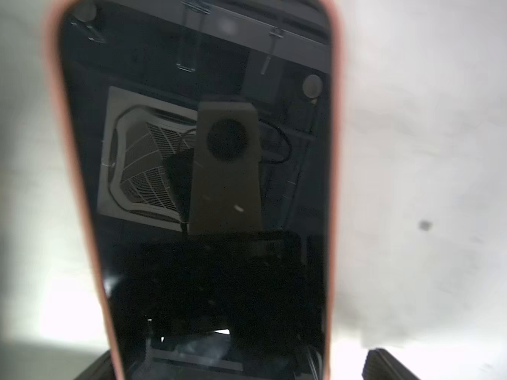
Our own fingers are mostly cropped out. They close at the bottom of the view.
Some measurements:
tip-to-phone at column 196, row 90 offset:
1 inch left / 3 inches up / 1 inch forward
